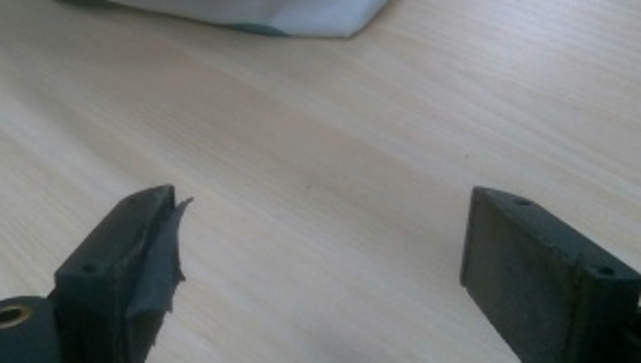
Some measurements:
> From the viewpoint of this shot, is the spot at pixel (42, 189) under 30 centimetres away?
yes
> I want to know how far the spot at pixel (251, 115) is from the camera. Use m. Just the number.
0.195
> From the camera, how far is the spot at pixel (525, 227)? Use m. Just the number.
0.084
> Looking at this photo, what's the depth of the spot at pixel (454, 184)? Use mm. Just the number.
180
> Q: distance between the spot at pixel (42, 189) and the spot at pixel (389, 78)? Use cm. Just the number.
15.1
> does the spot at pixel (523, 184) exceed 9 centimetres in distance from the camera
yes
